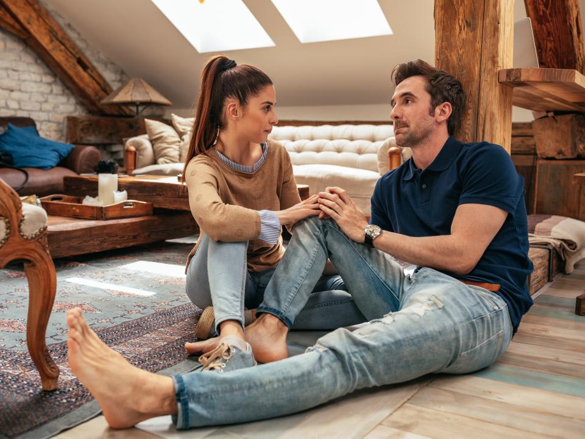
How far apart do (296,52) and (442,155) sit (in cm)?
427

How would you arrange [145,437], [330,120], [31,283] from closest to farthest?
[145,437] → [31,283] → [330,120]

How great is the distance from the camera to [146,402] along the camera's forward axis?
3.97ft

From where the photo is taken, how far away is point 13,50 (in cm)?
629

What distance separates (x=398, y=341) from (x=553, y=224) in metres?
2.31

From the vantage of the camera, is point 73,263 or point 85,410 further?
point 73,263

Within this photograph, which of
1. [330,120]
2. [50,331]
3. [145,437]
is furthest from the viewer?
[330,120]

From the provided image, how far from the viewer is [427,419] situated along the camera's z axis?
4.40ft

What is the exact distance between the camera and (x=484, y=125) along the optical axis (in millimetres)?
2020

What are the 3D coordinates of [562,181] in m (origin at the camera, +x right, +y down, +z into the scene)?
(1.82, -0.26, 3.85)

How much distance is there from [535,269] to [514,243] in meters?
1.02

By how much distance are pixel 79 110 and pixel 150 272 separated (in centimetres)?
472

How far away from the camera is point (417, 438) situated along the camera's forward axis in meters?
1.25

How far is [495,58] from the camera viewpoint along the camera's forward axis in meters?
2.00

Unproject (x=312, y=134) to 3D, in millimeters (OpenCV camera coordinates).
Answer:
(203, -846, 5699)

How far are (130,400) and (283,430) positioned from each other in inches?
13.4

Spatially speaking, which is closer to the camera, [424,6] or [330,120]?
[424,6]

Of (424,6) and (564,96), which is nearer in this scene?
(564,96)

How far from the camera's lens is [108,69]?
7.09 meters

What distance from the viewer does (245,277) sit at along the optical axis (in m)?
1.72

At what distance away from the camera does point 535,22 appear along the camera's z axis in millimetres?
3355

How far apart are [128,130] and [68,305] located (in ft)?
17.2

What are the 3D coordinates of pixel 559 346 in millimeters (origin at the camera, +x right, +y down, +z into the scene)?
(897, 425, 1922)
